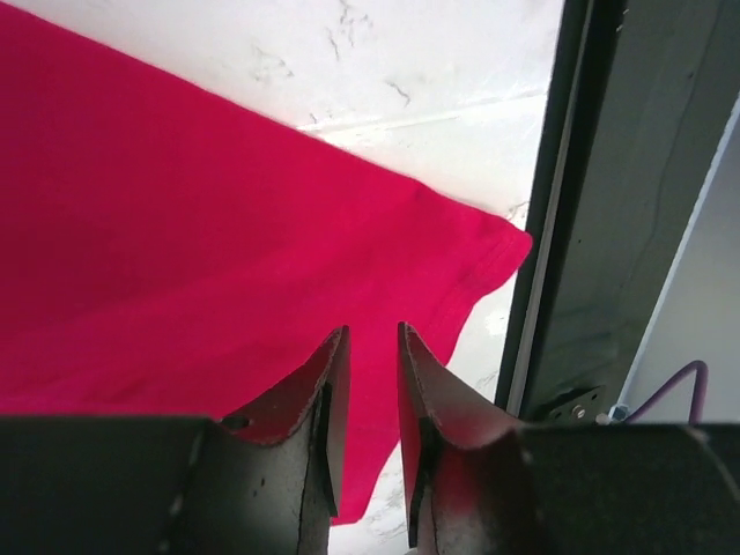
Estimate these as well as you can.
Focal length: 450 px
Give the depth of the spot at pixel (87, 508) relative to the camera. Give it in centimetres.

3.0 cm

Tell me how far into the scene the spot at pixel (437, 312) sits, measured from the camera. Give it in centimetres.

24.2 cm

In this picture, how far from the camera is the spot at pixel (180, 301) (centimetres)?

17.0 cm

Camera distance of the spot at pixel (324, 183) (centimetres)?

17.5 cm

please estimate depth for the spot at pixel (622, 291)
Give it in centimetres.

32.2 cm

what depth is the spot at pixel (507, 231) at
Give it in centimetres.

22.5 cm

